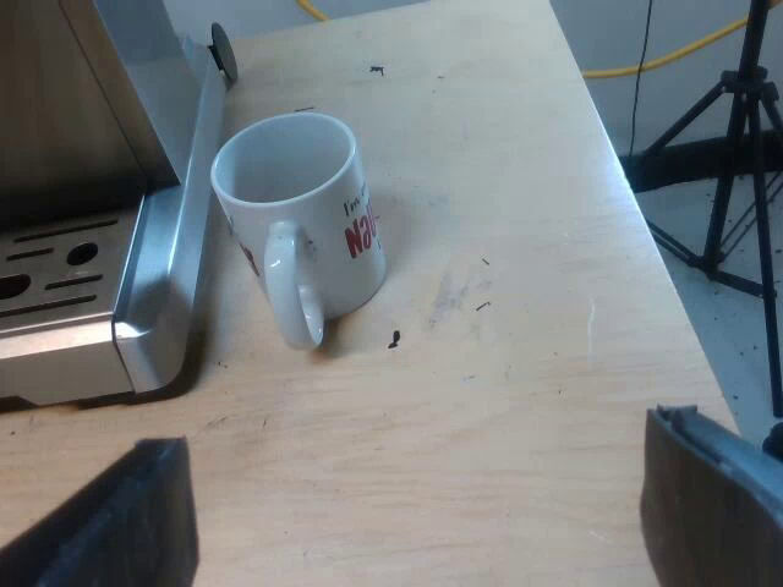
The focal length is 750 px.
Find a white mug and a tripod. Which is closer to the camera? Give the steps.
White mug: at (300, 221), depth ≈ 39.2 cm
Tripod: at (722, 207), depth ≈ 128.3 cm
Comparison: 39.2 < 128.3
Closer: white mug
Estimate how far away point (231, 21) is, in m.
1.136
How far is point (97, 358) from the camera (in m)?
0.403
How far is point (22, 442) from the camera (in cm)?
42.7
